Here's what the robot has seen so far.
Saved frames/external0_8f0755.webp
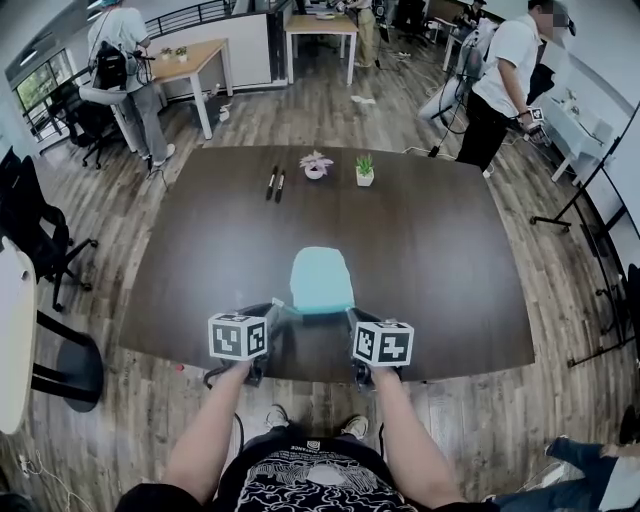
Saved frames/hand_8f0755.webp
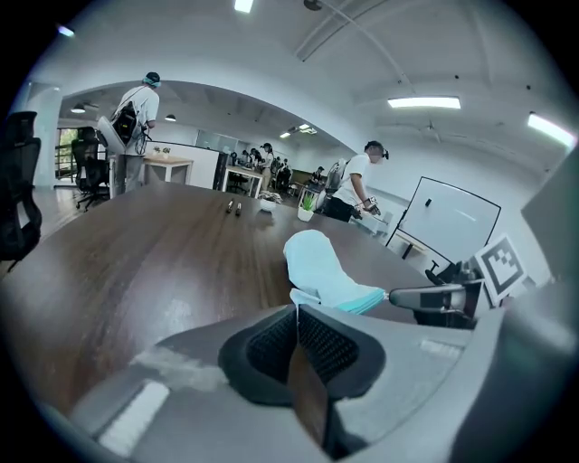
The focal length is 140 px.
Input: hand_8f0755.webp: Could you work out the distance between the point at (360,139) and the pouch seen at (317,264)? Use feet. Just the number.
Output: 12.7
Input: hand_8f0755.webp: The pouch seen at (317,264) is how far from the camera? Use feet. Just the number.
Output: 0.7
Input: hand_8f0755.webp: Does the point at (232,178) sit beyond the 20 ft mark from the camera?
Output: no
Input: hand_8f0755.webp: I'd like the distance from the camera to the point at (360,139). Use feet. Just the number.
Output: 9.1
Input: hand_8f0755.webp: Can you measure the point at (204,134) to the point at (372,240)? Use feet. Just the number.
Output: 18.1
